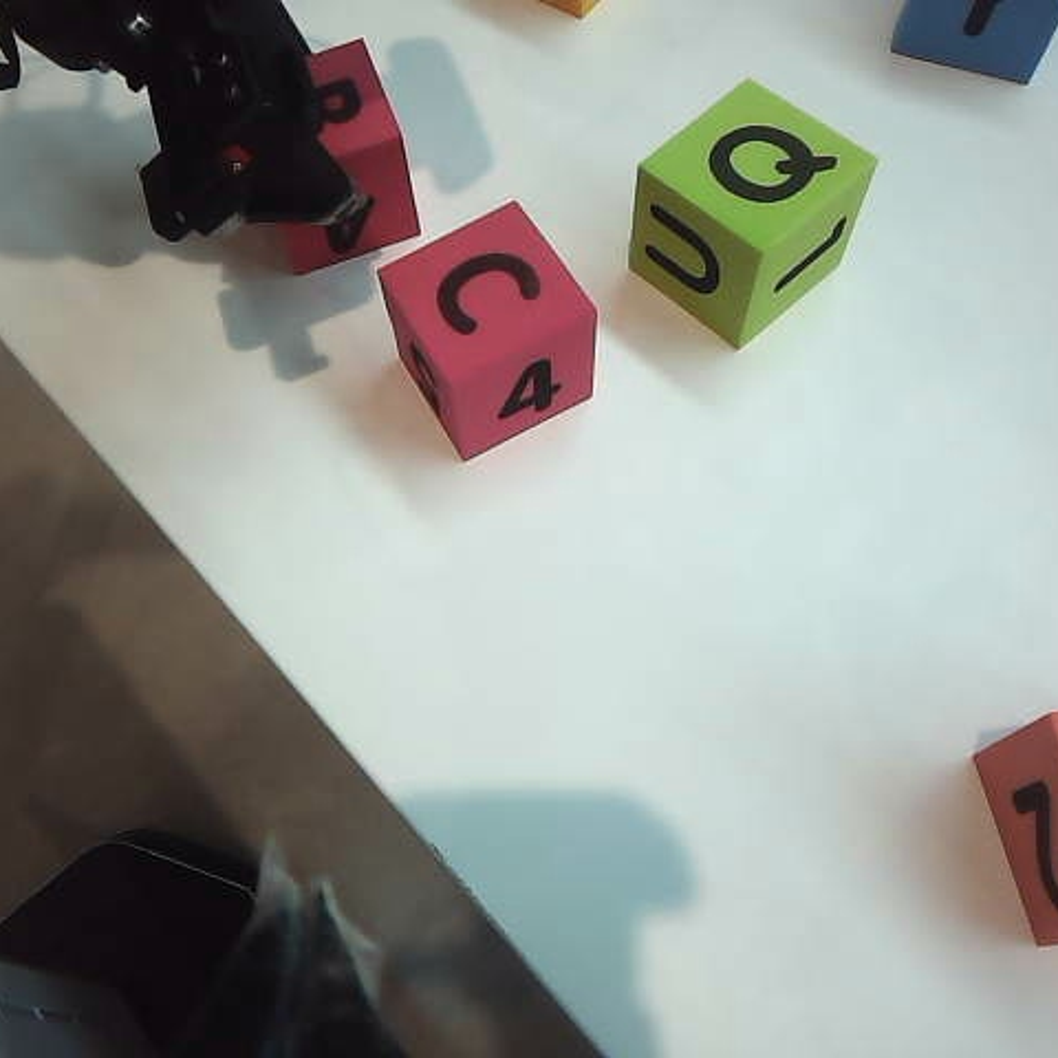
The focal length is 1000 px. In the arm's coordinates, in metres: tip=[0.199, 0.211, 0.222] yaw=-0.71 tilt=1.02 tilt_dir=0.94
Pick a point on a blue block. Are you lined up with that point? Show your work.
Blue block: at (995, 38)
Going straight down, the gripper lands at: (467, 989)
Gap right in the image ≈ 0.197 m
Gap up in the image ≈ 0.311 m
Image right, in the arm's axes = (cos(yaw), sin(yaw)) = (cos(-0.71), sin(-0.71)) = (0.758, -0.652)
Image up, in the arm's axes = (-sin(yaw), cos(yaw)) = (0.652, 0.758)
Move = gap right × image right + gap up × image up = 0.197 × (0.758, -0.652) + 0.311 × (0.652, 0.758) = (0.352, 0.107) m
Goal = tip + move = (0.199, 0.211) + (0.352, 0.107) = (0.551, 0.318) m
Distance to move = √(0.352² + 0.107²) = 0.368 m
Lined up (within 0.02 m)? 0.368 ≥ 0.02, so no
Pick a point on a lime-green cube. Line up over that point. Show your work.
Lime-green cube: at (750, 197)
Going straight down, the gripper lands at: (467, 989)
Gap right in the image ≈ 0.094 m
Gap up in the image ≈ 0.218 m
Image right, in the arm's axes = (cos(yaw), sin(yaw)) = (cos(-0.71), sin(-0.71)) = (0.758, -0.652)
Image up, in the arm's axes = (-sin(yaw), cos(yaw)) = (0.652, 0.758)
Move = gap right × image right + gap up × image up = 0.094 × (0.758, -0.652) + 0.218 × (0.652, 0.758) = (0.213, 0.104) m
Goal = tip + move = (0.199, 0.211) + (0.213, 0.104) = (0.412, 0.315) m
Distance to move = √(0.213² + 0.104²) = 0.237 m
Lined up already (within 0.02 m)? 0.237 ≥ 0.02, so no
